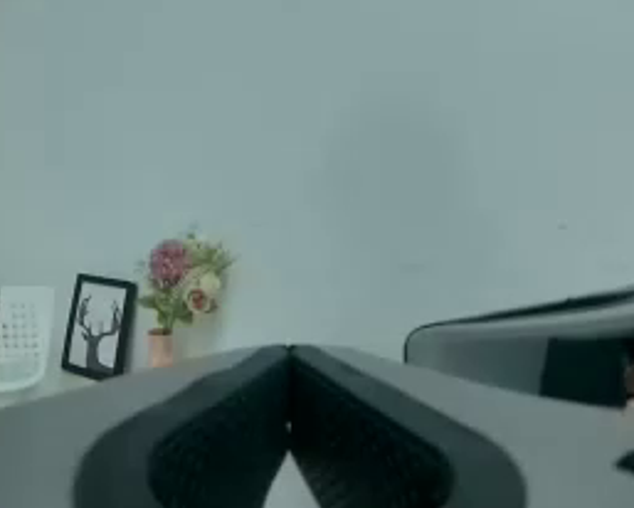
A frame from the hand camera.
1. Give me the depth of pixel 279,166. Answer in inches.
Looks like 24.3 inches.
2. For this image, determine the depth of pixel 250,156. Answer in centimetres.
62.0 centimetres.
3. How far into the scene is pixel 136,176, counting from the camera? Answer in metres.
It's 0.642 metres away.
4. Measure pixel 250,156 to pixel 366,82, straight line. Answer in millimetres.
About 240 millimetres apart.
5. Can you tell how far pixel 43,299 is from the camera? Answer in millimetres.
Maybe 474 millimetres.
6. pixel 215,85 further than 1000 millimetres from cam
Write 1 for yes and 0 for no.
0
